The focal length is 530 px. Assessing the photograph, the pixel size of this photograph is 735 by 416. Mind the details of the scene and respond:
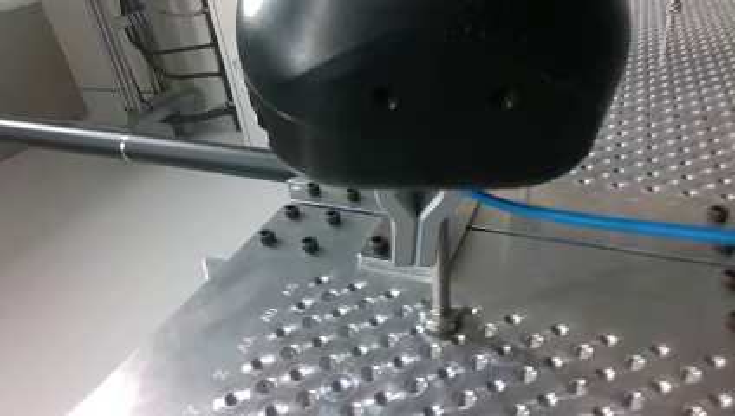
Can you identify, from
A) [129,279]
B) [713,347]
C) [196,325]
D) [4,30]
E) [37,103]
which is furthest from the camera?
[37,103]

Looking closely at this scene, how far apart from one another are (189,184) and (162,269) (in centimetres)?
47.3

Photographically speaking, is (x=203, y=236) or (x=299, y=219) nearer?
(x=299, y=219)

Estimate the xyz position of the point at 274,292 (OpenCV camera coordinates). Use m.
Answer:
(-0.051, 0.038, 0.277)

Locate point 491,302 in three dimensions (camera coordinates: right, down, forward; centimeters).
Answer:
(5.8, 4.0, 25.5)

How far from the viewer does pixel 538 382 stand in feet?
0.699

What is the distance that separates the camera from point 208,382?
22.9cm

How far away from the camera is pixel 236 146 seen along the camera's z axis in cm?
50.2

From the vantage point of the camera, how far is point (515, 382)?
8.43 inches

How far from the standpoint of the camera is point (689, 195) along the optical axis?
1.052ft

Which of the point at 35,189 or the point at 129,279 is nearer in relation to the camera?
the point at 129,279

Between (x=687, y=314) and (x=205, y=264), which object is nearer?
(x=687, y=314)

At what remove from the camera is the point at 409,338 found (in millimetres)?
239

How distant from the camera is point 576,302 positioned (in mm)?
250

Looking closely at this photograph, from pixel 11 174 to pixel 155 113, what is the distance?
2.204 feet

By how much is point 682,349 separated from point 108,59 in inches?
82.75

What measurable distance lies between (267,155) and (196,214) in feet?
4.385

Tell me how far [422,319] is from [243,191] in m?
1.644

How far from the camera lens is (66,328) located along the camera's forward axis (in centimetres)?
136.3

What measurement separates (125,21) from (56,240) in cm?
81.8

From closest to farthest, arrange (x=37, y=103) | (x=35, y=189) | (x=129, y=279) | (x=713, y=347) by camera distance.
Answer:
(x=713, y=347) < (x=129, y=279) < (x=35, y=189) < (x=37, y=103)

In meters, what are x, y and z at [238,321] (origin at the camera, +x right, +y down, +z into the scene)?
(-0.066, 0.050, 0.260)

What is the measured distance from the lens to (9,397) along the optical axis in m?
1.193
